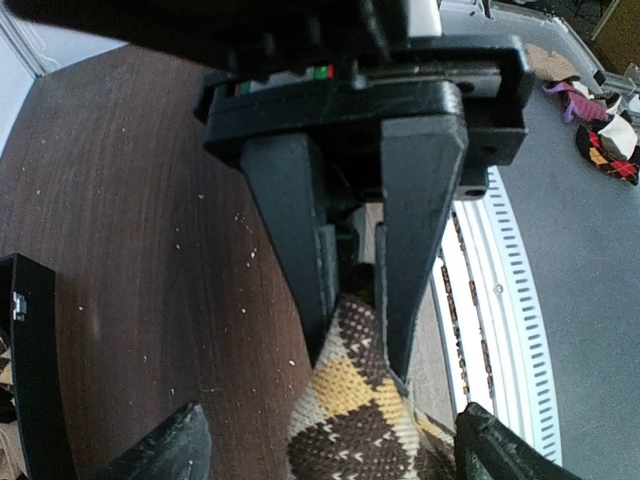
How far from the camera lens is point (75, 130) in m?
0.424

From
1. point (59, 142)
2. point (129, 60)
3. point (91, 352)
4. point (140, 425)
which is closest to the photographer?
point (140, 425)

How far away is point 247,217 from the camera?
1.223 ft

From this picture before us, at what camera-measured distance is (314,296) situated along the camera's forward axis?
84 mm

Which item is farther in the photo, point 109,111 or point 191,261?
point 109,111

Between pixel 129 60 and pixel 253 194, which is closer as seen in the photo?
pixel 253 194

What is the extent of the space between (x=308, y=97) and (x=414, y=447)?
9.2 cm

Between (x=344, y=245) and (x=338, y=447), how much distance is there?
56 mm

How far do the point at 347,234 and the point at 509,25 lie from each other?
29.52 inches

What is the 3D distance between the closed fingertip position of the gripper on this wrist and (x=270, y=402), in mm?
241

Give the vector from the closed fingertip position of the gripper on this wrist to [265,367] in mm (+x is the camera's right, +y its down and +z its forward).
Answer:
(-64, 64, 225)

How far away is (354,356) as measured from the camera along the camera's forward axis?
7.5 cm

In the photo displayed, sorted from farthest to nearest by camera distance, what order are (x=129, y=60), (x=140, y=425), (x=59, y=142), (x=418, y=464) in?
(x=129, y=60) > (x=59, y=142) > (x=140, y=425) > (x=418, y=464)

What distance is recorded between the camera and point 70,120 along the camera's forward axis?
433mm

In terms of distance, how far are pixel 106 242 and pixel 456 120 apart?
422 mm

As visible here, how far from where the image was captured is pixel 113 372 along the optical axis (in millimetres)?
307

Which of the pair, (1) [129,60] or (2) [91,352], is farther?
(1) [129,60]

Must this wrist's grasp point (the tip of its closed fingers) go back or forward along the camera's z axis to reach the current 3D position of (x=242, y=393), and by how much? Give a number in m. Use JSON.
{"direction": "forward", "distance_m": 0.215}

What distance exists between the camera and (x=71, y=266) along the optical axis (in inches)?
13.65

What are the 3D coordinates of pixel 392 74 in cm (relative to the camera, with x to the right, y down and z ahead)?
(1.6, -4.5, 7.8)

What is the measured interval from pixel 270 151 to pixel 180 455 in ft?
0.277

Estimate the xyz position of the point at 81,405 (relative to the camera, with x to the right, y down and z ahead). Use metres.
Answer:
(-0.287, 0.180, 0.290)

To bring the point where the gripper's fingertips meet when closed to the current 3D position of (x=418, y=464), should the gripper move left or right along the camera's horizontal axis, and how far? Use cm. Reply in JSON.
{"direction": "right", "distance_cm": 2.1}

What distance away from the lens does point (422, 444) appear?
7.8 centimetres

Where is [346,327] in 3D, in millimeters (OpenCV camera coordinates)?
(4, 18, 79)

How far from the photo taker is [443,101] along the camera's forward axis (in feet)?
0.234

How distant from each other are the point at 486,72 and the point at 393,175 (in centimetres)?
4.0
